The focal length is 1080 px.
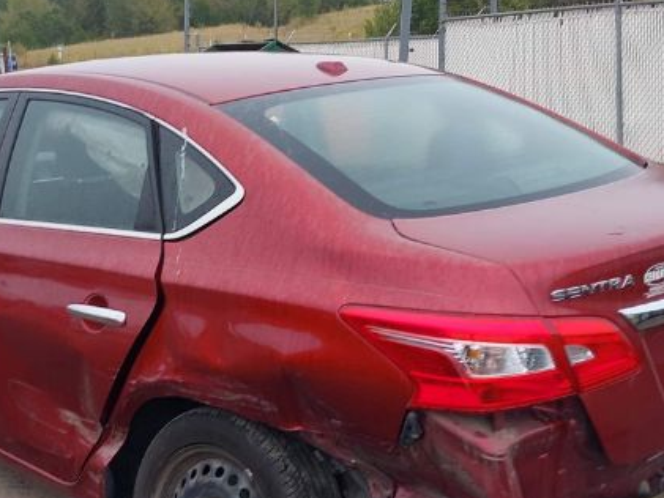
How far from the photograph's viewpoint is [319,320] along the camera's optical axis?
2.58m

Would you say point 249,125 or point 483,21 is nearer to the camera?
point 249,125

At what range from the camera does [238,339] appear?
275cm

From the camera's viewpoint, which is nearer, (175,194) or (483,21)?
(175,194)

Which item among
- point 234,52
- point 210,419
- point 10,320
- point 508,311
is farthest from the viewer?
point 234,52

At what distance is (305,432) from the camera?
267cm

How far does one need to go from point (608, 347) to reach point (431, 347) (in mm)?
408

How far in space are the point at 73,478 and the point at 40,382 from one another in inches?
12.6

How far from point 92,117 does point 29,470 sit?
1.20 m

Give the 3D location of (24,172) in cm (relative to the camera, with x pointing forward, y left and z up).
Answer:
(358, 104, 26)

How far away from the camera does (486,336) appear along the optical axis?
2.38m

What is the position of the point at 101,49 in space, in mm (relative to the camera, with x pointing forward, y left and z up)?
(47128, 10211, 8844)

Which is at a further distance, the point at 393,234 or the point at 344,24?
the point at 344,24

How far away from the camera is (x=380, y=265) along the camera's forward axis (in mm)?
2548

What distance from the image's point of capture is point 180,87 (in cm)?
329

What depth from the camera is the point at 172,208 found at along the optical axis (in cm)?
306

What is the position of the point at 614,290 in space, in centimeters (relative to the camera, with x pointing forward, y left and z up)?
(252, -65, -10)

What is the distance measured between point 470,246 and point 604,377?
1.38 ft

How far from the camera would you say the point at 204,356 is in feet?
9.26

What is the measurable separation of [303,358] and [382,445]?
0.91 ft

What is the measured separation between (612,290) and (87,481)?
171 centimetres

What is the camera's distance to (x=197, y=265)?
9.48ft

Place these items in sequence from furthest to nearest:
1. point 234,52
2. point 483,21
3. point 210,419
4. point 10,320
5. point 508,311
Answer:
1. point 483,21
2. point 234,52
3. point 10,320
4. point 210,419
5. point 508,311
